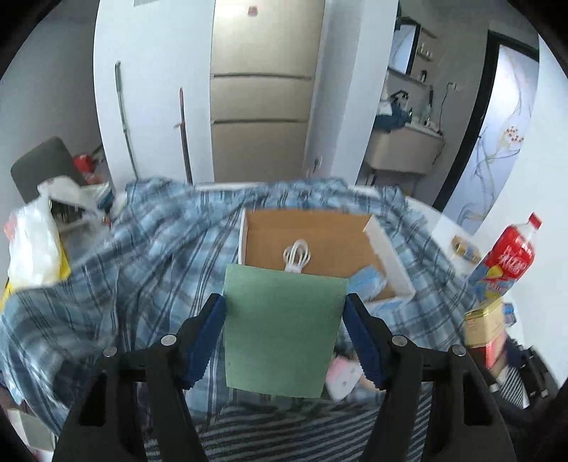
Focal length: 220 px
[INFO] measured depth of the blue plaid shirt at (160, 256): 29 centimeters
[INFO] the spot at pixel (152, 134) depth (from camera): 126 centimeters
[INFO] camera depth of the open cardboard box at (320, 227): 40 centimeters
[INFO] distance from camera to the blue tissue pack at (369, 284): 29 centimeters
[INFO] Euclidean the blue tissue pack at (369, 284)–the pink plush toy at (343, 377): 15 centimeters
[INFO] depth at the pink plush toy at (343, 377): 18 centimeters
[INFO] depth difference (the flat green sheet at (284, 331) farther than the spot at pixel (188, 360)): 5 centimeters
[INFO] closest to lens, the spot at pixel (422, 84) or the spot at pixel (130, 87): the spot at pixel (130, 87)
